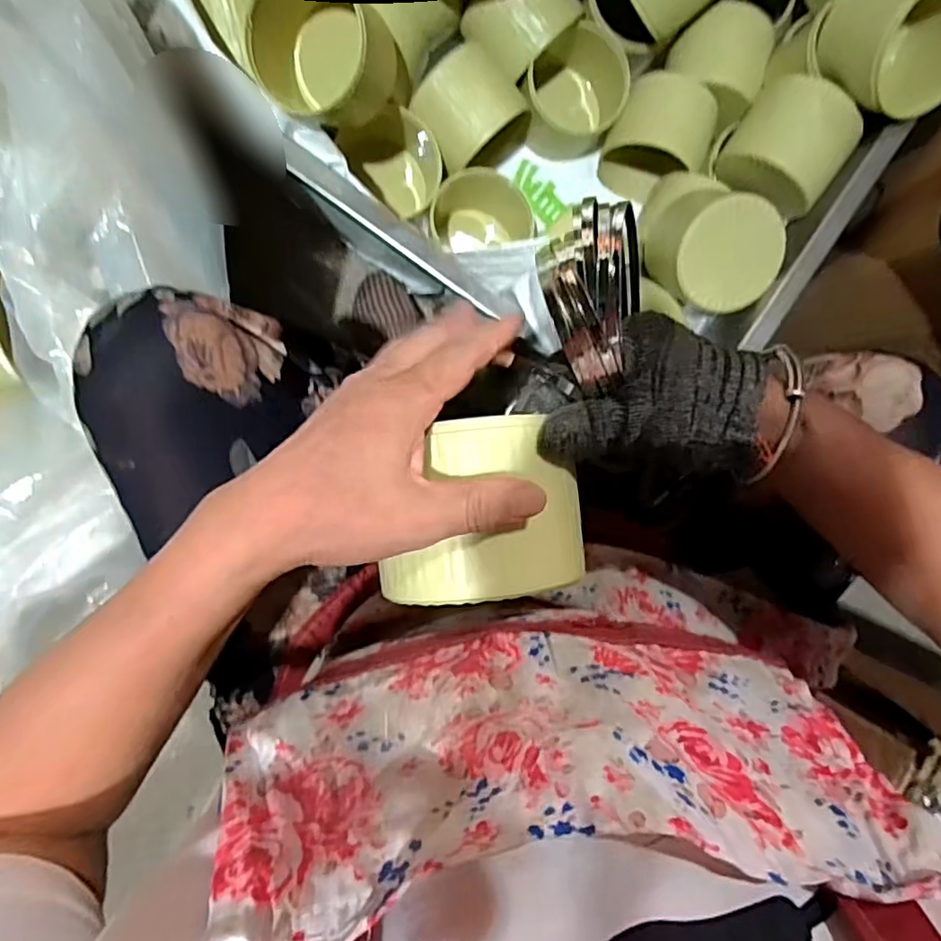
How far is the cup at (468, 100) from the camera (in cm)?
64.1
